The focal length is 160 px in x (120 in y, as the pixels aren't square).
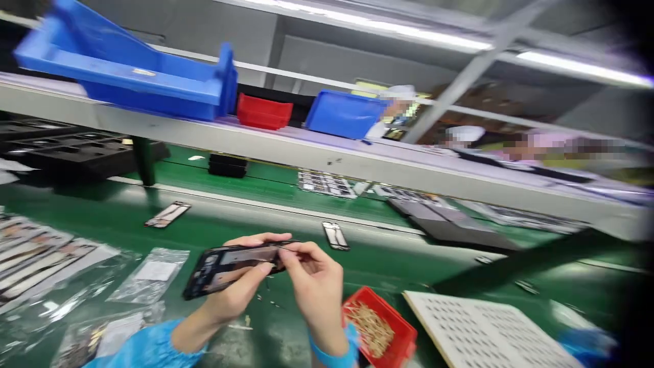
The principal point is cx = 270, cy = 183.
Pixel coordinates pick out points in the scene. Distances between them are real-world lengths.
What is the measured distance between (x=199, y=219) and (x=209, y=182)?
329 millimetres

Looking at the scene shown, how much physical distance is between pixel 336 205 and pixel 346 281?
20.49 inches

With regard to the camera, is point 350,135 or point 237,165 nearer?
point 350,135

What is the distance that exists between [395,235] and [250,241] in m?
0.867

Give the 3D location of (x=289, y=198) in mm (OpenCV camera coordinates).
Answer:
(105, 109, 902)

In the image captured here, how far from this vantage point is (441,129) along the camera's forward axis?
2596mm

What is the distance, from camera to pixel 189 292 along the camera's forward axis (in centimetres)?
17.3

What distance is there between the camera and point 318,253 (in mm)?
243

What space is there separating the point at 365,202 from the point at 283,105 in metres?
0.943

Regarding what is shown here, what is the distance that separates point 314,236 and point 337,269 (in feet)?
1.410

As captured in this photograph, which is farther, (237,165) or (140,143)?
(237,165)

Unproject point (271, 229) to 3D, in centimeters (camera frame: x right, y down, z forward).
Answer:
(0.0, 24.7, 64.5)

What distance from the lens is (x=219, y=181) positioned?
2.968 ft

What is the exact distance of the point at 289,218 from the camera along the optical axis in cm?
71.2

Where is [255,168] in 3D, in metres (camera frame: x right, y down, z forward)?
(-0.105, -0.136, 1.056)

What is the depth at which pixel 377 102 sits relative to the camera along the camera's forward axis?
1.442 feet

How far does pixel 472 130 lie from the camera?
1198mm

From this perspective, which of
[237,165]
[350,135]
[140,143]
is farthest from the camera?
[237,165]

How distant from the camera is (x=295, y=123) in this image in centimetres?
55.7

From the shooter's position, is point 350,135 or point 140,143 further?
point 140,143

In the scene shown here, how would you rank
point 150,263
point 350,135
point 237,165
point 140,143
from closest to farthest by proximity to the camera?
point 150,263, point 350,135, point 140,143, point 237,165

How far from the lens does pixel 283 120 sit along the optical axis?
12.96 inches

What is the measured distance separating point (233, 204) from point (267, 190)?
24.3cm
